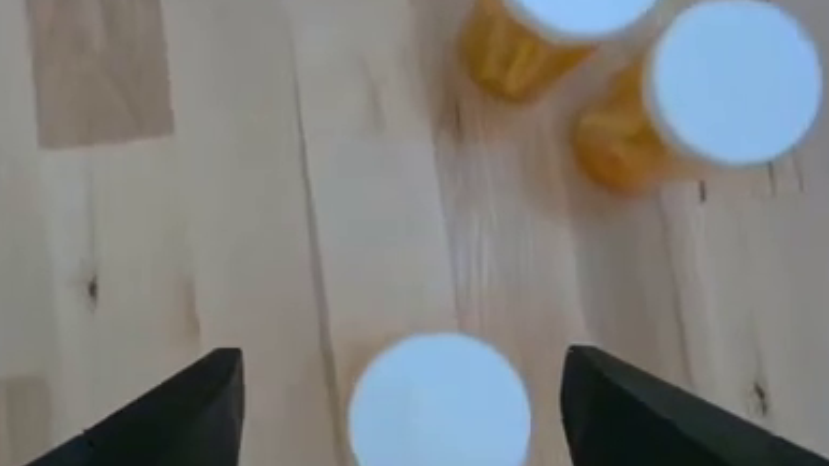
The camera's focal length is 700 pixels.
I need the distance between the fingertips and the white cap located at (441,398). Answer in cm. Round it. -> Around 7 centimeters
